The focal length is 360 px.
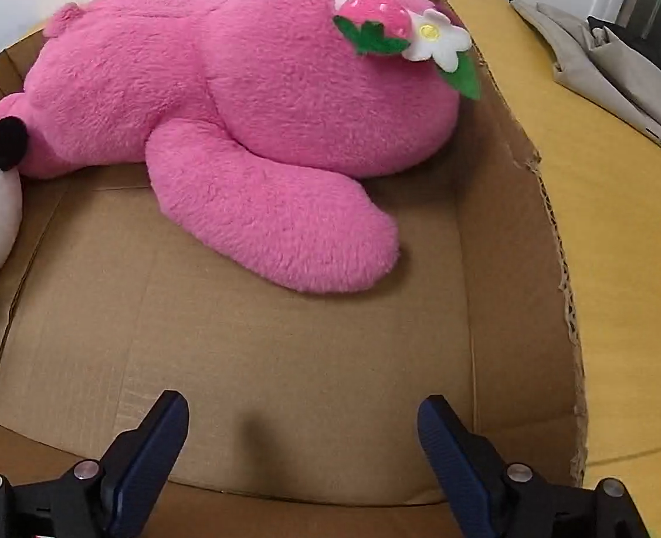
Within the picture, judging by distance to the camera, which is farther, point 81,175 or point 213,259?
point 81,175

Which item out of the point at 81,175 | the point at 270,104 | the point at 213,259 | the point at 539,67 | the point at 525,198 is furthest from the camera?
the point at 539,67

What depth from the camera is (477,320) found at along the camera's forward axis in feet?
0.534

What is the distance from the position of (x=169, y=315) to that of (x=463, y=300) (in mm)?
150

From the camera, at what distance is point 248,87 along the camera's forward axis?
0.145 meters

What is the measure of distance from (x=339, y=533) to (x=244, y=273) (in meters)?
0.127

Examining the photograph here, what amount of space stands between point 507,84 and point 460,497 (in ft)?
1.207

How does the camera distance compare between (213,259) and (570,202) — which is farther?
(570,202)

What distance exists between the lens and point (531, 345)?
0.376ft

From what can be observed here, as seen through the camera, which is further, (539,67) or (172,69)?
(539,67)

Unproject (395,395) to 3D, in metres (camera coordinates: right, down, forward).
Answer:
(0.030, 0.056, 0.153)

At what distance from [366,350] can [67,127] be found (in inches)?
8.00

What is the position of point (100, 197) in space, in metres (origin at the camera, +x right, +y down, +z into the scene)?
(-0.153, -0.051, 0.201)

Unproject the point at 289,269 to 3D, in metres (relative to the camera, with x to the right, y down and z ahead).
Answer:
(-0.018, 0.000, 0.155)

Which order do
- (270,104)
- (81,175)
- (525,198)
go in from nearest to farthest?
(525,198)
(270,104)
(81,175)

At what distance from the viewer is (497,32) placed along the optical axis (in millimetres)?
381

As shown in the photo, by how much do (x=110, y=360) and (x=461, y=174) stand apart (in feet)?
0.718

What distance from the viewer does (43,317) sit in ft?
0.526

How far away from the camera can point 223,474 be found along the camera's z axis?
132 millimetres

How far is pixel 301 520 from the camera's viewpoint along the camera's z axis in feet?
0.350

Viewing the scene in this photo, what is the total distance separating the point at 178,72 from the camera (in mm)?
144

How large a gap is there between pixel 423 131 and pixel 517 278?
0.079 m

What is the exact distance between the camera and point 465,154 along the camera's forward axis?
0.620ft
